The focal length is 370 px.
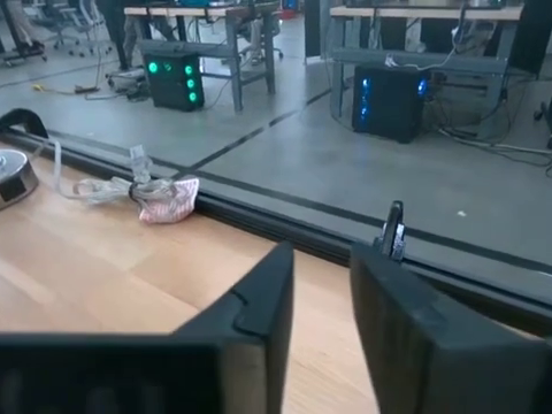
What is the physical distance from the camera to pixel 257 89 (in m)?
3.491

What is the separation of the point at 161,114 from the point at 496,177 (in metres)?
2.431

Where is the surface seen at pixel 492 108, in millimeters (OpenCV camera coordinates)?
(1465, -664, 2464)

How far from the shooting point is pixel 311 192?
1902mm

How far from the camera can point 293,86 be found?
3.467 m

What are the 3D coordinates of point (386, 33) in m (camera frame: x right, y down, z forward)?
(0.748, -1.164, 2.485)

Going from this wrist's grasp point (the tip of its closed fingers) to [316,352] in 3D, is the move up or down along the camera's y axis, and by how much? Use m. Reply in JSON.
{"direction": "down", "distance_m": 0.083}

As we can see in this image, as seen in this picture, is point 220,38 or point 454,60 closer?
point 454,60

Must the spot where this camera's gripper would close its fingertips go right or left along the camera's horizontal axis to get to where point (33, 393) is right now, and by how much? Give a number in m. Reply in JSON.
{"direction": "left", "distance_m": 0.038}

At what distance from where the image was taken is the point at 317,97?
3198 millimetres

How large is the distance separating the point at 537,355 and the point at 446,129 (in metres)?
2.809

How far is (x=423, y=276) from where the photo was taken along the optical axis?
0.973 feet

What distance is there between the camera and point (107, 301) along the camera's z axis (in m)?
0.308

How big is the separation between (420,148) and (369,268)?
239.9 cm

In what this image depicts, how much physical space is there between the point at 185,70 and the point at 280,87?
0.876 metres

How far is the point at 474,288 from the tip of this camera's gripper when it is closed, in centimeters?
22.6

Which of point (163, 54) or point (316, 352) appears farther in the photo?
point (163, 54)

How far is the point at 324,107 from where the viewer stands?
9.911 feet

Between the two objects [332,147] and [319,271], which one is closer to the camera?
[319,271]

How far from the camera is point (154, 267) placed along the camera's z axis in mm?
344

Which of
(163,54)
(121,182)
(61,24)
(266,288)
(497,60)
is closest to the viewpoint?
(266,288)

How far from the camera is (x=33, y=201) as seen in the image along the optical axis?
457 mm

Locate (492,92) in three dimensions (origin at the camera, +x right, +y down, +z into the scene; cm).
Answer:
(143.4, -75.7, 241.1)

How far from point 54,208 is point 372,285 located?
0.454m

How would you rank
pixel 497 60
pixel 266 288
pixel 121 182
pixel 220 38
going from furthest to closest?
pixel 220 38 → pixel 497 60 → pixel 121 182 → pixel 266 288

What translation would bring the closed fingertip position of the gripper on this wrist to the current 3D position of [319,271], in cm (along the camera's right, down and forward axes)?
(2.4, 3.8, 22.2)

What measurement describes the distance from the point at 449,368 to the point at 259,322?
30mm
